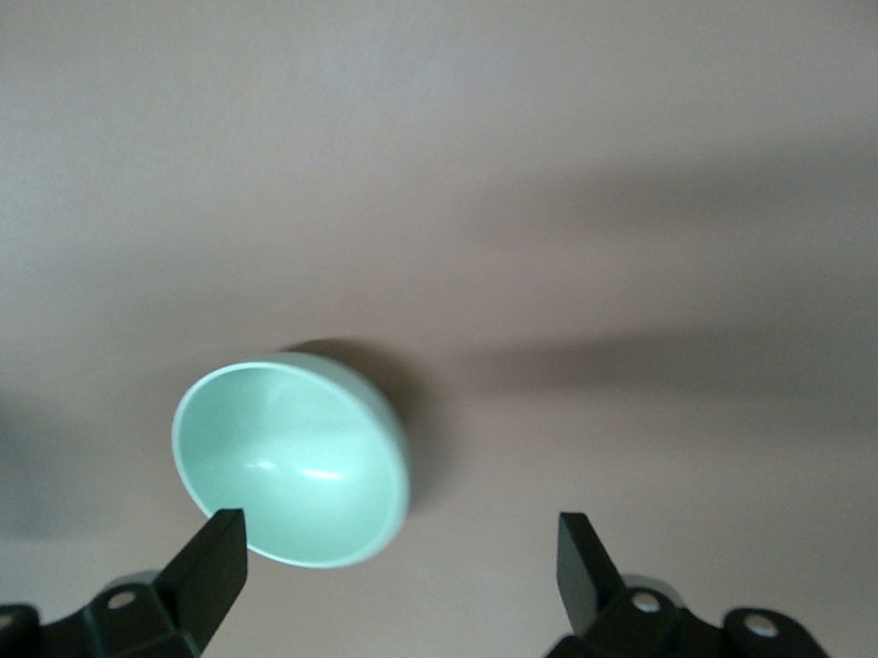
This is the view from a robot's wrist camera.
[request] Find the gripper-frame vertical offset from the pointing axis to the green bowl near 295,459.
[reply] down 4 centimetres
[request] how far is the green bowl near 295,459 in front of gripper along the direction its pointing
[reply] 16 centimetres
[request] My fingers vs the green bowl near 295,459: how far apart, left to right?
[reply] left 8 centimetres
